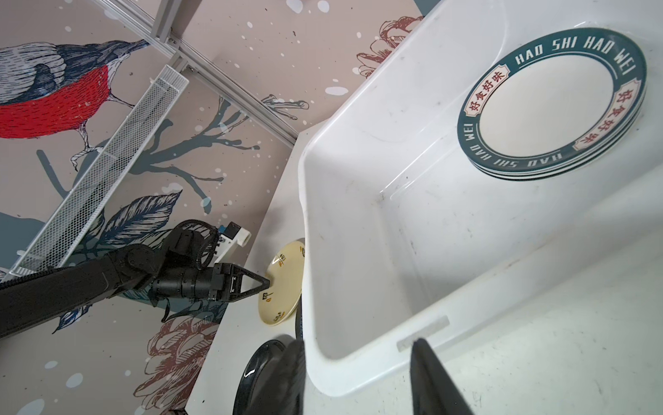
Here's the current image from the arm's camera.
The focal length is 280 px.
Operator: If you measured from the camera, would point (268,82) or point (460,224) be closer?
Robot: Point (460,224), I think.
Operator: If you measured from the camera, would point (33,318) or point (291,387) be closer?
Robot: Point (291,387), I think.
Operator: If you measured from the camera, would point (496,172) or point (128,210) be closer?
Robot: Point (496,172), I think.
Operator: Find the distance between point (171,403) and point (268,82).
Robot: 76.9 cm
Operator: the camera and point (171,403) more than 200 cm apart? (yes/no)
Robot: no
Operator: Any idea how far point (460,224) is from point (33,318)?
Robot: ~57.8 cm
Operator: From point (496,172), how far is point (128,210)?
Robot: About 75.1 cm apart.
